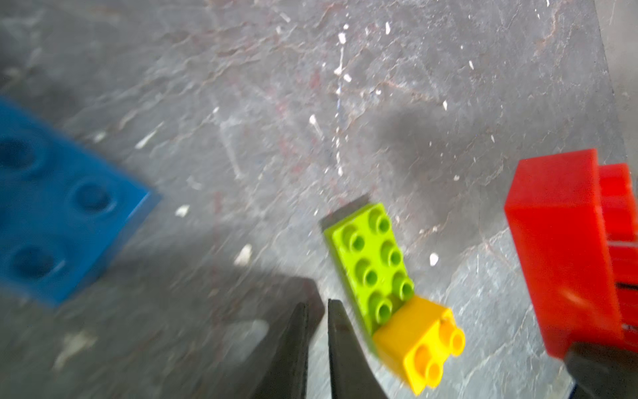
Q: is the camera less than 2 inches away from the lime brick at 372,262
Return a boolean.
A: False
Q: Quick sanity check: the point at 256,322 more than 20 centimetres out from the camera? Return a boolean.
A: False
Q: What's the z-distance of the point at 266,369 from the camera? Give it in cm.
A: 8.8 centimetres.
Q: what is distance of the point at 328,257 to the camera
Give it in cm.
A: 10.4 centimetres.
